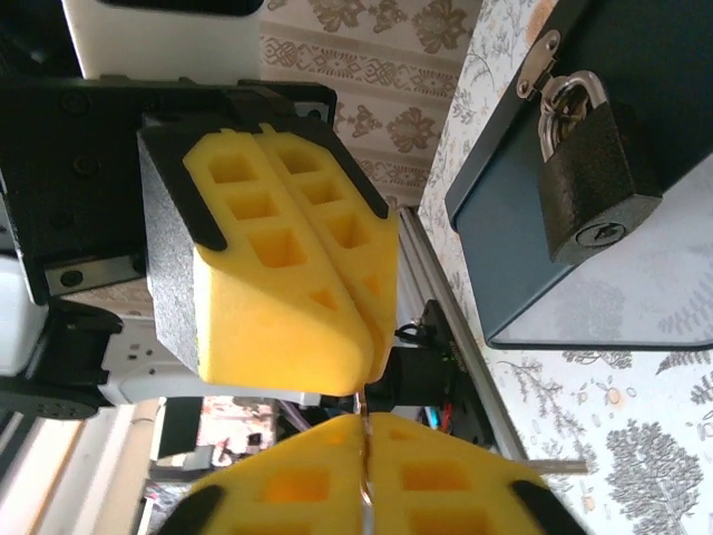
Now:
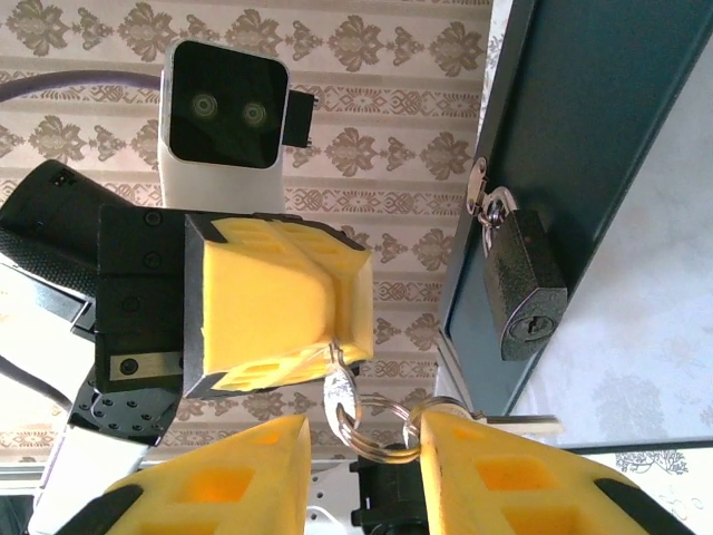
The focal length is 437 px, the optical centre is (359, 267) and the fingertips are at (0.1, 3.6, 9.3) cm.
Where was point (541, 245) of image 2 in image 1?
[638, 145]
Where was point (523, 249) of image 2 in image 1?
[618, 147]
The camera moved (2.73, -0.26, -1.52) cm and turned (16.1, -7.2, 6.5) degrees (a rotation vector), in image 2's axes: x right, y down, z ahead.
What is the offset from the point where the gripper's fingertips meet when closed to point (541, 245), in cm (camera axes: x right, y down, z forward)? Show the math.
Same point in image 1: (638, 145)
Lens distortion: small
Without the rotation = (638, 145) rotated by (-16.1, 7.2, -6.5) degrees = (696, 231)
Parallax in x = 696 - 541 = 155 px
Pixels from centre = 696 - 359 = 337 px
Depth = (focal length · move right - pixels from centre · move ahead) / parallax = (437 · 2.73 - 337 · (-1.52)) / 155 = (1193.01 - (-512.24)) / 155 = 1705.25 / 155 = 11.0 cm
Right of the camera = (x - centre x) · depth / focal length = (541 - 359) · 11.0 / 437 = 4.6 cm
Down from the camera = (y - centre y) · depth / focal length = (245 - 267) · 11.0 / 437 = -0.6 cm
From the fingertips = (right, down, depth) - fingertips = (4.6, -0.6, 11.0) - (0.1, 3.6, 9.3) = (4.5, -4.2, 1.7) cm
Would closing now pinch that exact spot? no
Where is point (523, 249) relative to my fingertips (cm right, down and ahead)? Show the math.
Same point in image 1: (618, 147)
Lens distortion: small
Without the rotation = (618, 147) rotated by (-16.1, 7.2, -6.5) degrees = (674, 236)
Parallax in x = 674 - 523 = 151 px
Pixels from centre = 674 - 359 = 315 px
Depth = (focal length · move right - pixels from centre · move ahead) / parallax = (437 · 2.73 - 315 · (-1.52)) / 151 = (1193.01 - (-478.8)) / 151 = 1671.81 / 151 = 11.1 cm
Right of the camera = (x - centre x) · depth / focal length = (523 - 359) · 11.1 / 437 = 4.2 cm
Down from the camera = (y - centre y) · depth / focal length = (249 - 267) · 11.1 / 437 = -0.5 cm
From the fingertips = (right, down, depth) - fingertips = (4.2, -0.5, 11.1) - (0.1, 3.6, 9.3) = (4.1, -4.1, 1.8) cm
Would closing now pinch that exact spot? no
